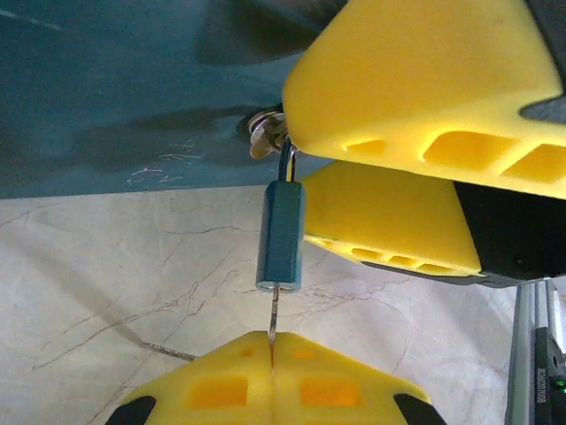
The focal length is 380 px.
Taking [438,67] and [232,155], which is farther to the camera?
[232,155]

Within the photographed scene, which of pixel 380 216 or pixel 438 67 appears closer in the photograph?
pixel 438 67

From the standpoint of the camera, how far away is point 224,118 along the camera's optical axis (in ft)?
0.308

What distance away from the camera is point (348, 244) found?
0.391ft

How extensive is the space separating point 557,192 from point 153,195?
0.103 m

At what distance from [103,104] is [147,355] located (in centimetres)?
6.4

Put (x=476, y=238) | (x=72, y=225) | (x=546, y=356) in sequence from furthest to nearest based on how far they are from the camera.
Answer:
(x=546, y=356), (x=476, y=238), (x=72, y=225)

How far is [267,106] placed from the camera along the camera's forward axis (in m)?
0.096

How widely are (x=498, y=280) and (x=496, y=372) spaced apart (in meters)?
0.191

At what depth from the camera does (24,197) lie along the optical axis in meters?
0.092

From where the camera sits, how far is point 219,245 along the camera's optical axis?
132 millimetres

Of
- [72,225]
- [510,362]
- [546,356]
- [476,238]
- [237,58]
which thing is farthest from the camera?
[546,356]

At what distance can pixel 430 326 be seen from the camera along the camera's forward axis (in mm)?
225

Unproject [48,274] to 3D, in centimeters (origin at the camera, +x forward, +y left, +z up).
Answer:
(8.9, 5.6, -1.5)

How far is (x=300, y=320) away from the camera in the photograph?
0.147m

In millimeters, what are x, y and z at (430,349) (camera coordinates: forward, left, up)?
(213, -82, -76)

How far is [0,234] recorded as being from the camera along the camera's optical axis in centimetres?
8.5

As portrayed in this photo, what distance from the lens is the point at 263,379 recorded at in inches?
2.72

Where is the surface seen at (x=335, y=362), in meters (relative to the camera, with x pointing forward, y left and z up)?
(0.075, -0.010, -0.029)

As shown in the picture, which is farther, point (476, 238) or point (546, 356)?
point (546, 356)

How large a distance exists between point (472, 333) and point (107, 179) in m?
0.261

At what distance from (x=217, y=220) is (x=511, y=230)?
9.7cm
